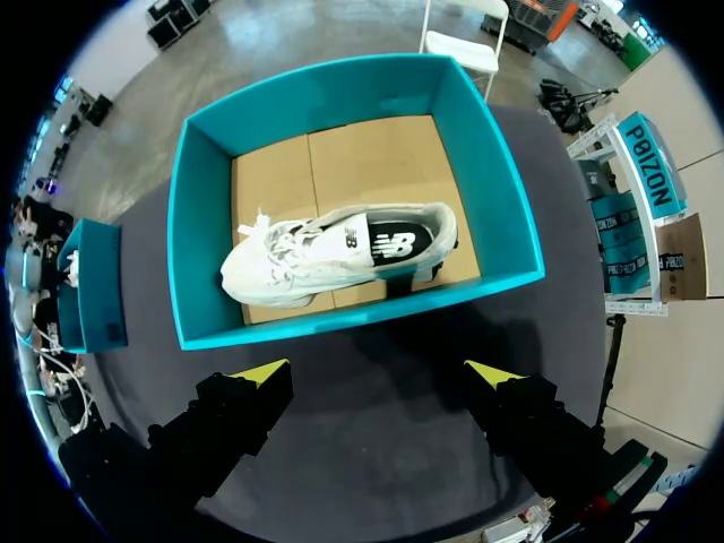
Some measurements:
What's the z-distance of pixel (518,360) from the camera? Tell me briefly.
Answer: Pixel (518,360) appears at a camera distance of 32.1cm.
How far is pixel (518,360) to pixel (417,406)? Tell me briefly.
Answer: The estimated distance from pixel (417,406) to pixel (518,360) is 17.8cm.
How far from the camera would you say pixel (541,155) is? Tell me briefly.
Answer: Pixel (541,155) lies at roughly 34.0cm from the camera.
